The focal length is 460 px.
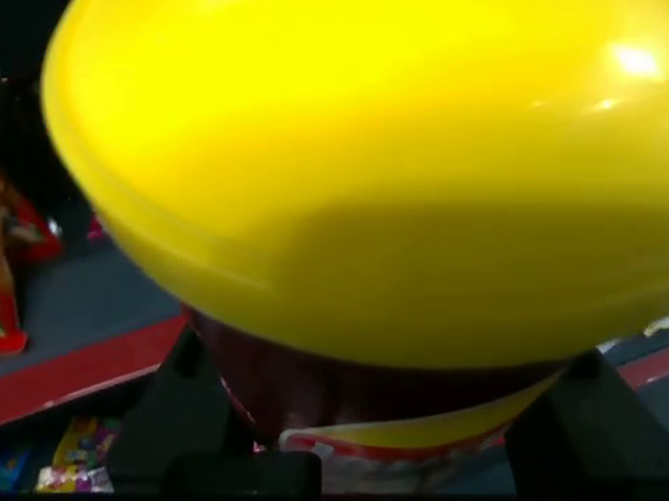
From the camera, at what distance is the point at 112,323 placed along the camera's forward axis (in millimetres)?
413

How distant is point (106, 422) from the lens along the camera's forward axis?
0.81m

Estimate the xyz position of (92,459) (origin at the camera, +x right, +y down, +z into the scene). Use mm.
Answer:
(-400, 348, 748)

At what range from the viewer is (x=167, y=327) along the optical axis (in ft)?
1.31

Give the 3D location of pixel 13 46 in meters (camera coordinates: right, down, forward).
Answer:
(-0.370, -0.236, 0.530)

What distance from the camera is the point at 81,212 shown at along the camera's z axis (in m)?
0.57

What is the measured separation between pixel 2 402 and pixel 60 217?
0.25 m

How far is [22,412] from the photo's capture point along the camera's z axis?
40.1 centimetres

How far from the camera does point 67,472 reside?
2.402ft

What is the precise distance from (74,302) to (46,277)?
0.07 m

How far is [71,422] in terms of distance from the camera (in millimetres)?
812

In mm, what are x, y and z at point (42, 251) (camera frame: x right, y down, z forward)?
(-338, 1, 528)

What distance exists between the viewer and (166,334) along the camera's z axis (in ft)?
1.31

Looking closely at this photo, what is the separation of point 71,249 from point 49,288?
6.6 centimetres

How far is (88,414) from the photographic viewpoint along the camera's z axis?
81.1cm
